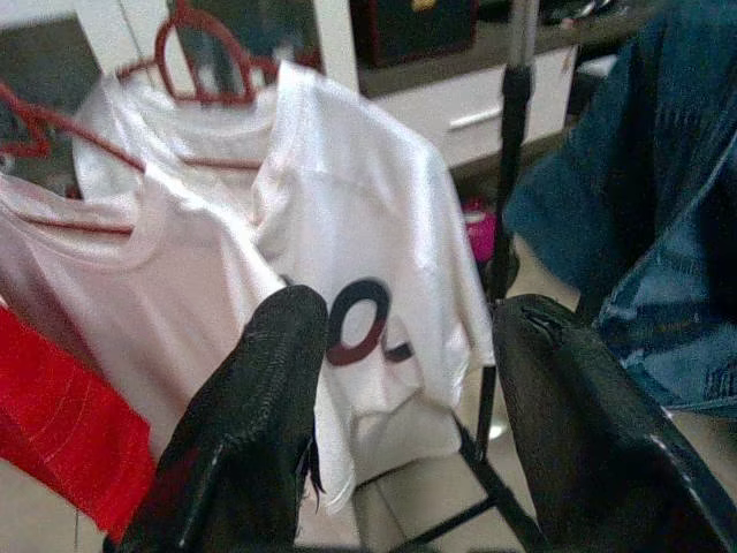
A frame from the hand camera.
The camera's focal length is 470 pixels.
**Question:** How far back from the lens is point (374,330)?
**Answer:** 449 mm

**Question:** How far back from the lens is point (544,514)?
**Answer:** 76 mm

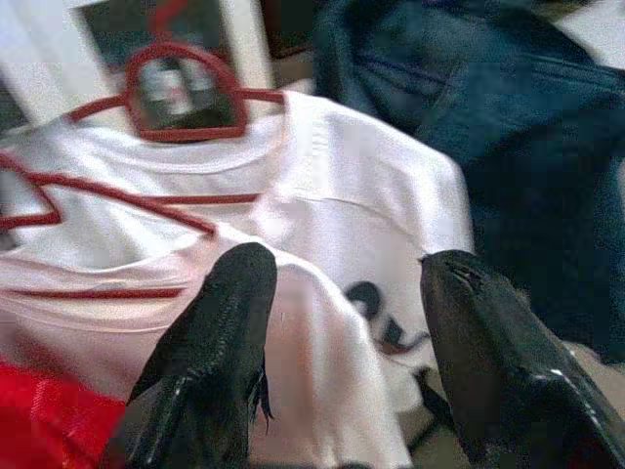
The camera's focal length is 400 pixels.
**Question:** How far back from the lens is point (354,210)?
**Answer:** 304 mm

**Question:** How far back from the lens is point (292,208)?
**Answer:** 294 mm

